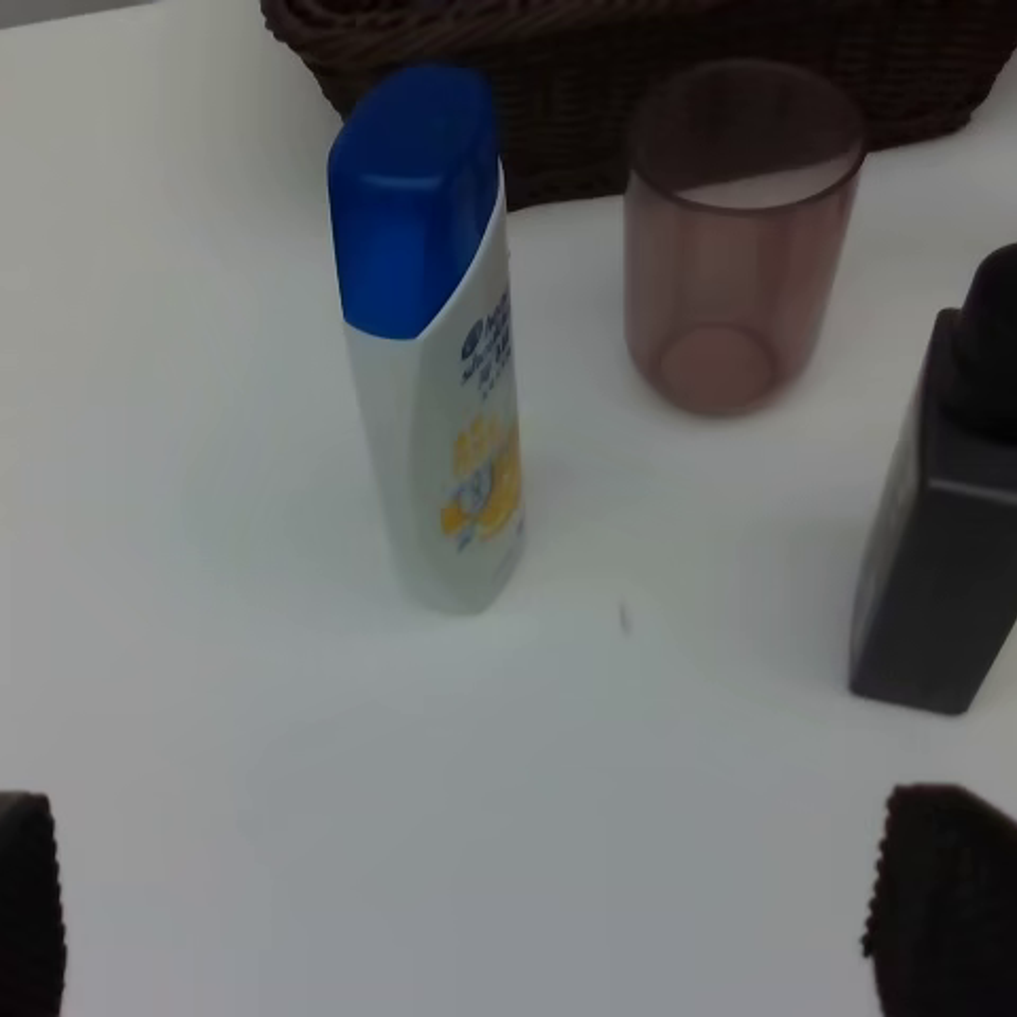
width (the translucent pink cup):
6.7 centimeters.
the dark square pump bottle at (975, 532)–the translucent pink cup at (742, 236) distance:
11.7 centimeters.
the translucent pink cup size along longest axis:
11.6 centimeters.
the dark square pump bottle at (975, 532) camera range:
30.5 centimeters.
